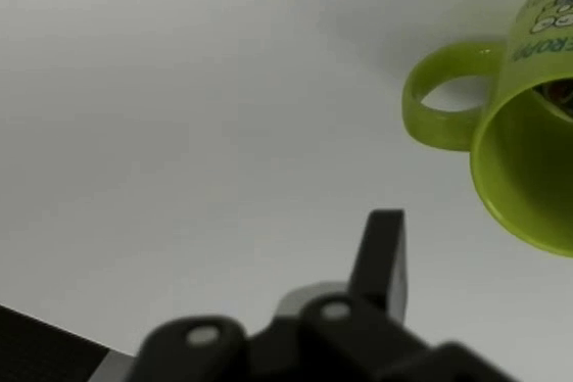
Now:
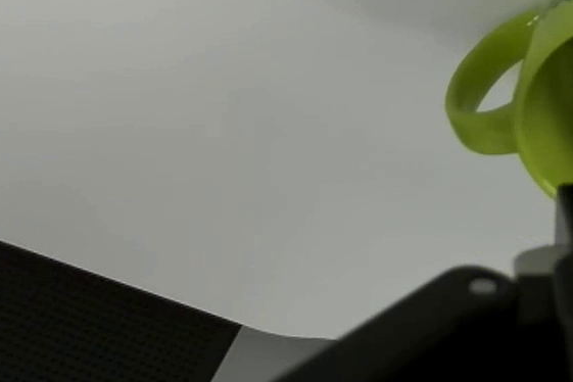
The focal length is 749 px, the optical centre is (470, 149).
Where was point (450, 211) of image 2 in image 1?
[319, 238]
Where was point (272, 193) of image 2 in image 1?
[161, 213]
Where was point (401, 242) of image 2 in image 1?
[274, 264]
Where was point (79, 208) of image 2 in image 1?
out of view
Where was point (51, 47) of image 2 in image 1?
out of view
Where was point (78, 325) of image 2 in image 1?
out of view
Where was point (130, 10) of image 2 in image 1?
[55, 43]
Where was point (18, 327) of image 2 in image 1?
out of view
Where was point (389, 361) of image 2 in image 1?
on the gripper
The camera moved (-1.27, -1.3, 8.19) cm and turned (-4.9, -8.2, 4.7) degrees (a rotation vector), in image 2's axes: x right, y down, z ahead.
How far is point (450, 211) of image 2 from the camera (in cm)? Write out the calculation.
In image 1: (319, 238)
Lens distortion: small
Without the rotation = (319, 238) rotated by (4.9, 8.2, -4.7) degrees = (434, 180)
Parallax in y = 180 − 211 = -31 px
Pixels from centre = 180 − 149 = 31 px
Depth = (focal length × move down − pixels from centre × move ahead) / parallax = (749 × (-1.3) − 31 × 8.19) / (-31) = (-973.7 − 253.89) / (-31) = -1227.59 / (-31) = 39.6 cm
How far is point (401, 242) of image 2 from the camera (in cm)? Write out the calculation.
In image 1: (274, 264)
Lens distortion: small
Without the rotation = (274, 264) rotated by (4.9, 8.2, -4.7) degrees = (393, 208)
Parallax in y = 208 − 242 = -34 px
Pixels from centre = 208 − 149 = 59 px
Depth = (focal length × move down − pixels from centre × move ahead) / parallax = (749 × (-1.3) − 59 × 8.19) / (-34) = (-973.7 − 483.21) / (-34) = -1456.91 / (-34) = 42.9 cm
